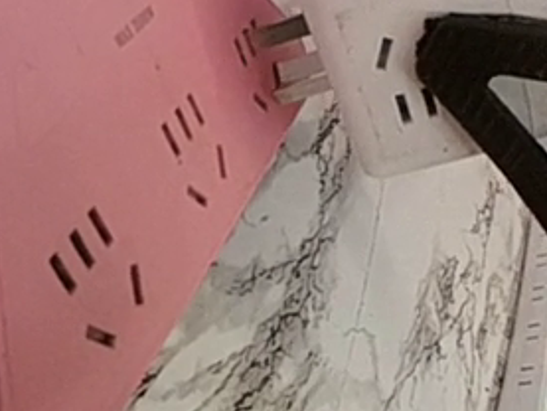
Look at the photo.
From the camera, how far is the surface at 514,166?
[1] 1.8 inches
[2] 5.7 inches
[3] 10.1 inches
[4] 3.2 inches
[2]
Give me the direct distance from the surface at 350,85 to the surface at 453,354.
[1] 14.9 inches
[2] 5.1 inches
[3] 25.4 inches
[4] 8.7 inches
[4]
What's the depth of the surface at 427,271 in this frame?
[1] 12.7 inches
[2] 26.4 inches
[1]
Measure how much further back the surface at 320,350 is relative to the surface at 350,85.
[1] 3.2 inches
[2] 5.0 inches
[1]
If I'm looking through this camera, how far away is the surface at 453,354?
[1] 4.4 inches
[2] 12.9 inches
[3] 6.3 inches
[4] 9.0 inches
[2]
